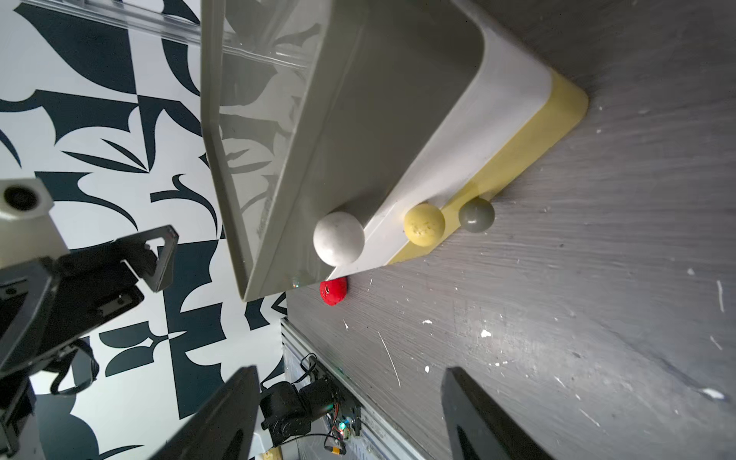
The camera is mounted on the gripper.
Looking at the image, how far left or right of the fingertips is the yellow knob? Measure in millimetres.
Answer:
45 mm to the right
Estimate how far from the lens the yellow knob is. Measure in millimetres.
Answer:
178 mm
